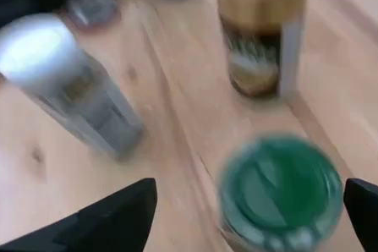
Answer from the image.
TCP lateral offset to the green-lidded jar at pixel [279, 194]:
0.008 m to the right
